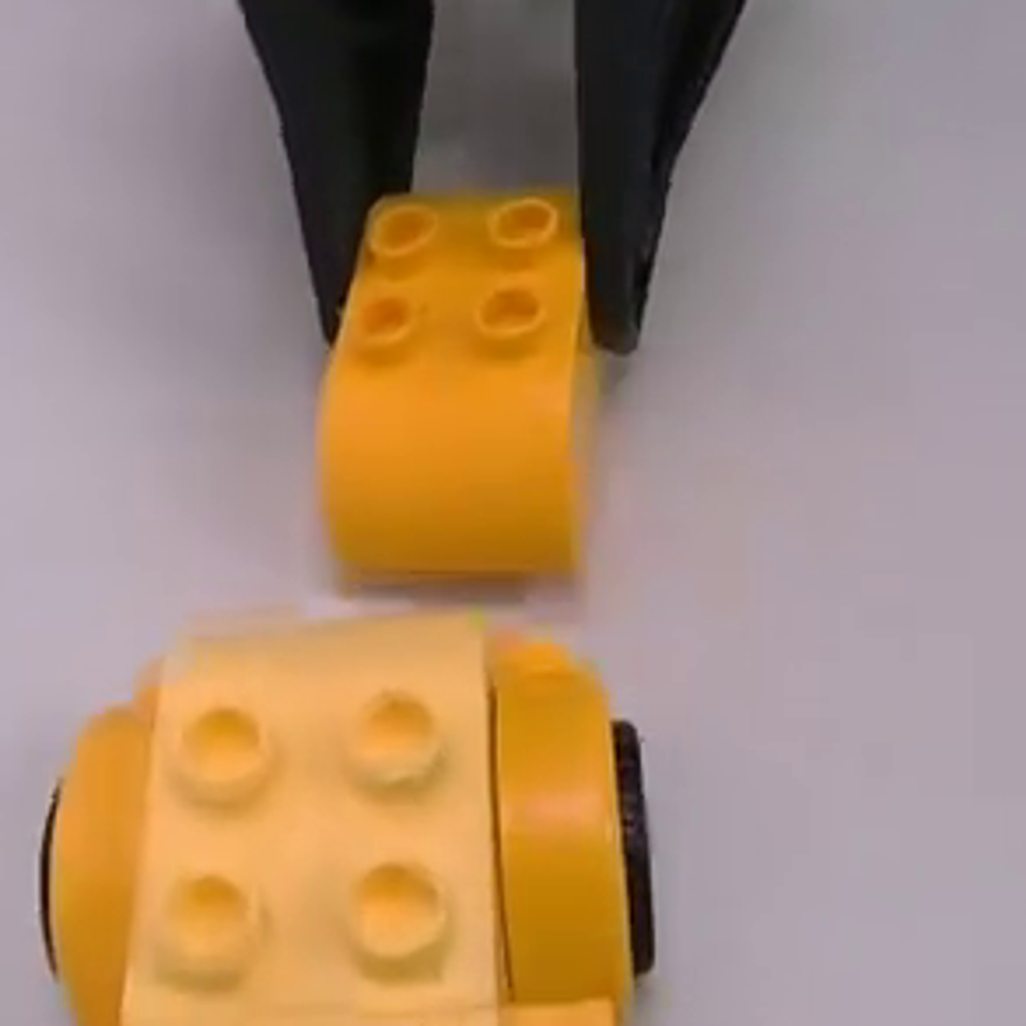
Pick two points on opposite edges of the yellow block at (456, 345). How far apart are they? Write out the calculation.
True size ≈ 5.3 cm
Opposite edges: (456, 197), (456, 572)
Size in pixels = 572 - 197 = 375 px
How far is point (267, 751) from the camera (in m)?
0.126
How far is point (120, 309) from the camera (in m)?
0.222
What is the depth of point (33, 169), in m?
0.245
